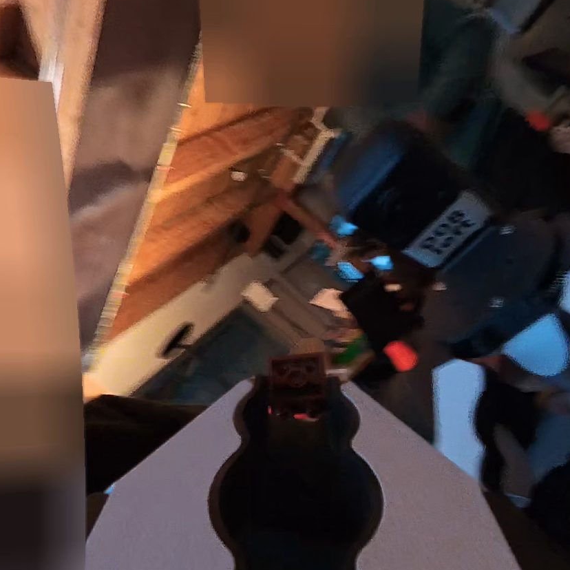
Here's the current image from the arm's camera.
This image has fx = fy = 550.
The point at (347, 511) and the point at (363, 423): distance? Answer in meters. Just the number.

0.389

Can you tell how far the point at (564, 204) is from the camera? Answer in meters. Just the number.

2.111

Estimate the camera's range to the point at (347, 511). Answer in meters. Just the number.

0.455

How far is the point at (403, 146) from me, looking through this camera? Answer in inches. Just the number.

9.5

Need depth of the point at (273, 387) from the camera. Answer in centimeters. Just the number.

14.6

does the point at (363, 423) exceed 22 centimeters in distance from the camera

no

